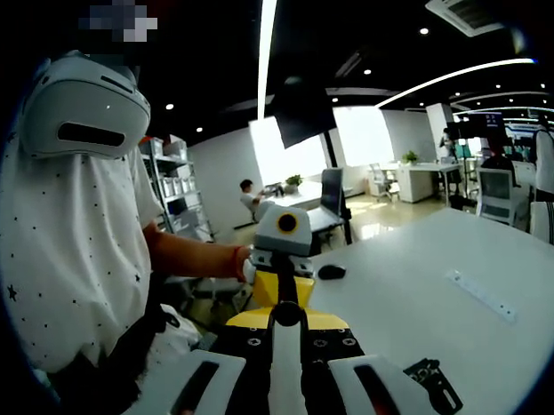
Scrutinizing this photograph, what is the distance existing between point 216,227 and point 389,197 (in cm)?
424.1

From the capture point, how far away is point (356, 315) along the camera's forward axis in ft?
1.33

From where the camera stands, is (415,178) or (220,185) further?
(220,185)

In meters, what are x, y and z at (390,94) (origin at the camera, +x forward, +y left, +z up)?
(3.658, -2.932, 3.051)

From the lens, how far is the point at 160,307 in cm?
24.5

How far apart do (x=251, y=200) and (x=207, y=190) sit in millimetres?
1607

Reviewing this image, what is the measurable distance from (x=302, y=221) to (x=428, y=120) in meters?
7.15

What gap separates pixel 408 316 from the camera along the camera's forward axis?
32.6cm

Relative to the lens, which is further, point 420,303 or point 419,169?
point 419,169

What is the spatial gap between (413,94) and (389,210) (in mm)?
3827

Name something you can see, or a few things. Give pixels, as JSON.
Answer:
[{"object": "vise", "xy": [432, 384]}]

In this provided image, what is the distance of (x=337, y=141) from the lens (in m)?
4.55

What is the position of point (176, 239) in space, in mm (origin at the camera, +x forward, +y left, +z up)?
(376, 225, -68)

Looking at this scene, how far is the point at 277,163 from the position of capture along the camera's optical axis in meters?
4.39

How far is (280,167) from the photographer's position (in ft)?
14.43

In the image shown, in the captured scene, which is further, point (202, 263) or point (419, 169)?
point (419, 169)

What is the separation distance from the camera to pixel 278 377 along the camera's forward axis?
0.28 meters

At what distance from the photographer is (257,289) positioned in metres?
0.19
